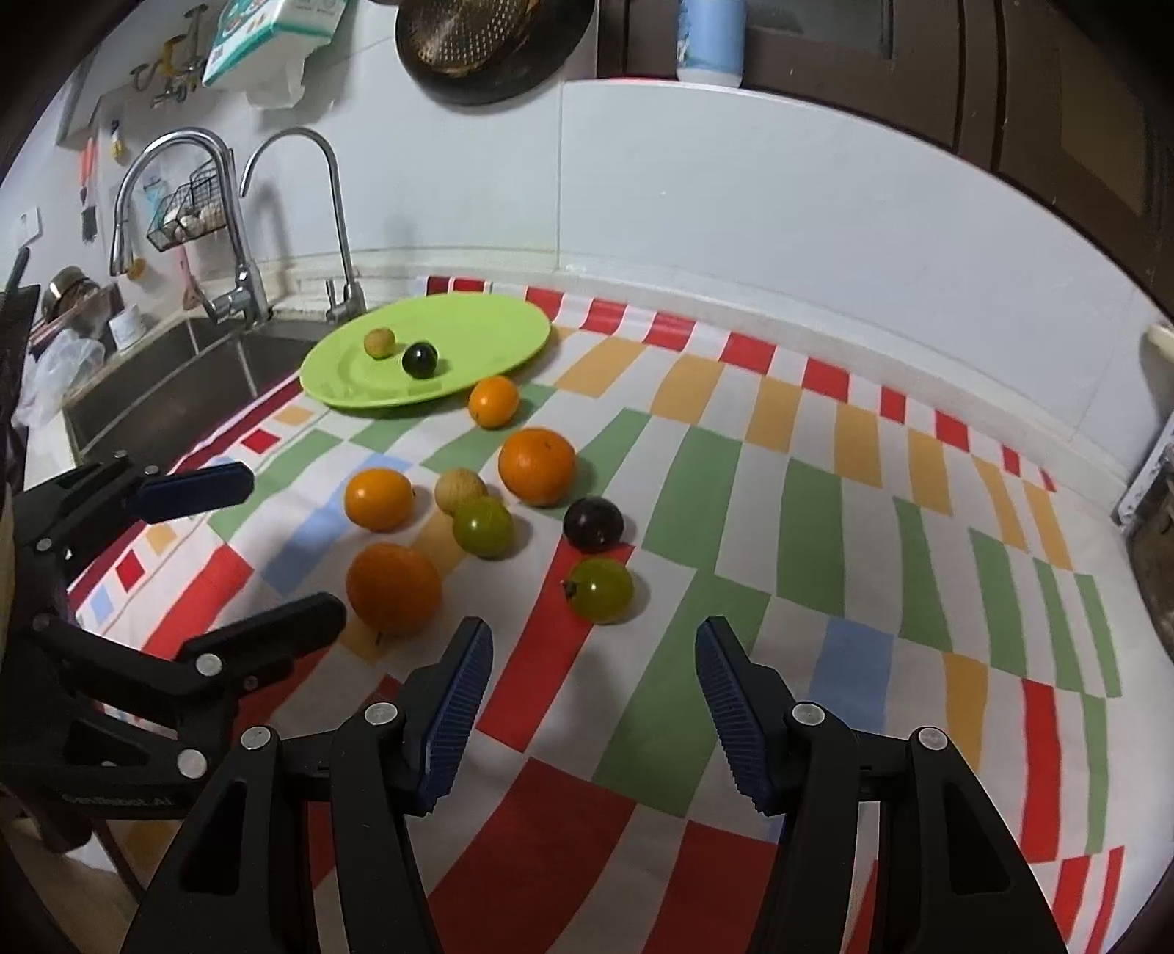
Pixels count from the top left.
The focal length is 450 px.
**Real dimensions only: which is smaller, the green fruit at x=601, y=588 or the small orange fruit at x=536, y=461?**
green fruit

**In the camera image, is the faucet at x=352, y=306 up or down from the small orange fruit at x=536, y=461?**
up

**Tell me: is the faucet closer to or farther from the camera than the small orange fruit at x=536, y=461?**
farther

